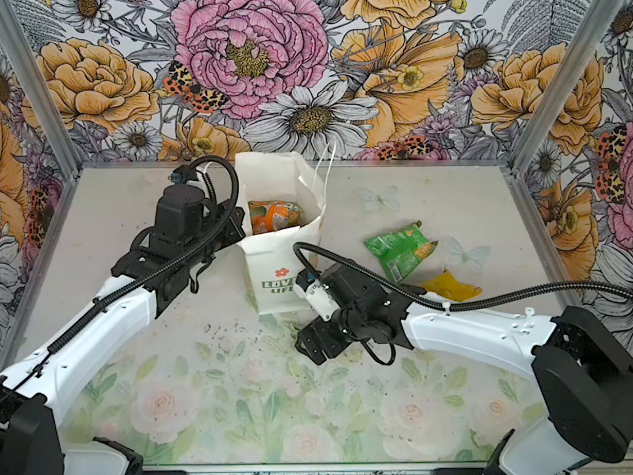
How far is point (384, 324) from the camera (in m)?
0.639
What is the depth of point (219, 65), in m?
1.053
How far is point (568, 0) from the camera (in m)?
0.944
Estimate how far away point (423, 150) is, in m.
1.255
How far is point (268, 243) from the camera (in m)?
0.776
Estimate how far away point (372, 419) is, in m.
0.837
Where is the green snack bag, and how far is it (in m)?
(404, 251), 1.004 m
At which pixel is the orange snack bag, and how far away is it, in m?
(265, 216), 0.962 m
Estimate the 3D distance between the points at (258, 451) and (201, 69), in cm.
78.6
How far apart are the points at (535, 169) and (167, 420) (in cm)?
106.0
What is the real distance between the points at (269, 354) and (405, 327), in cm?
37.6
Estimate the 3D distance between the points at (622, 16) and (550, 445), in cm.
82.2
